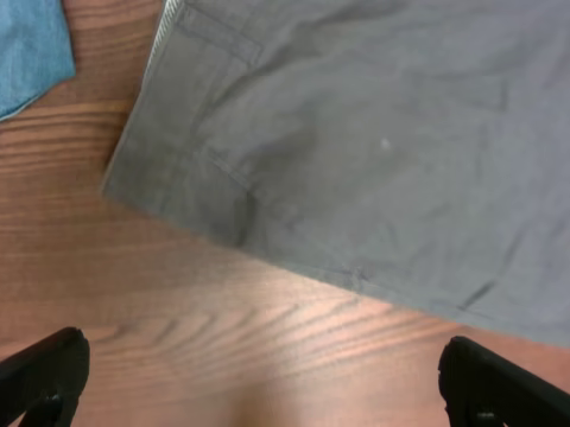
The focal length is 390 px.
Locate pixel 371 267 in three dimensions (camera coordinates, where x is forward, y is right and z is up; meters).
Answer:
(0.292, 0.064, -0.041)

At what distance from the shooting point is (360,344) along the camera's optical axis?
1.036ft

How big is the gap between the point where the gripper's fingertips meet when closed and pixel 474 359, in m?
0.05

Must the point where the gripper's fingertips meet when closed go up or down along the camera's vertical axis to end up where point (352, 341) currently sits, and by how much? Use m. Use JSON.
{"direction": "down", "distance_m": 0.069}

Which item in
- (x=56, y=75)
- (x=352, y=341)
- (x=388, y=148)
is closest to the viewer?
(x=56, y=75)

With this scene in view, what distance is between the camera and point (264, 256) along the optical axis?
11.03 inches

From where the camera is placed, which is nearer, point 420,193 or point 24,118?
point 24,118

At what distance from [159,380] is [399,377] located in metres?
0.20

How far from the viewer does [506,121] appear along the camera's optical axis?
0.27m

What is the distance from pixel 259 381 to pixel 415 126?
0.762 feet

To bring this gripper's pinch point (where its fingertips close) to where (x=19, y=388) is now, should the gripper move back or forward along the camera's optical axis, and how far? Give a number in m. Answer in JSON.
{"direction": "back", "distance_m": 0.027}

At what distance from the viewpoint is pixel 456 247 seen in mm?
294

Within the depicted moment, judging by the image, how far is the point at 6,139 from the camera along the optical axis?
233 mm

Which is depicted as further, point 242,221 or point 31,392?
point 242,221

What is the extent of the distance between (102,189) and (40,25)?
0.10m

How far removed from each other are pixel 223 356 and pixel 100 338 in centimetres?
9.6

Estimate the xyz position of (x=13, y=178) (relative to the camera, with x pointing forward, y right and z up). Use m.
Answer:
(0.242, -0.177, 0.023)

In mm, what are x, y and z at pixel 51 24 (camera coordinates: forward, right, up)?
(205, -129, 104)

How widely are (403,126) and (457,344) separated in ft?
0.64

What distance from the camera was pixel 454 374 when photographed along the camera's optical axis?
0.300ft

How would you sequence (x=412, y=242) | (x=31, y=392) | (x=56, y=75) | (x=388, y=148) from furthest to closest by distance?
(x=412, y=242)
(x=388, y=148)
(x=56, y=75)
(x=31, y=392)

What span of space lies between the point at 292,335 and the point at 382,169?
14.6 centimetres

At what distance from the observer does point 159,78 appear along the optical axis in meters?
0.23

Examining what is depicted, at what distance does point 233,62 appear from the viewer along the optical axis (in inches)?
9.21

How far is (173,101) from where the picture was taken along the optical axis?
238 millimetres

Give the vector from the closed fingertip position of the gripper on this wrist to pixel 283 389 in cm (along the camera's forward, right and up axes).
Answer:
(22.9, 0.4, -11.5)
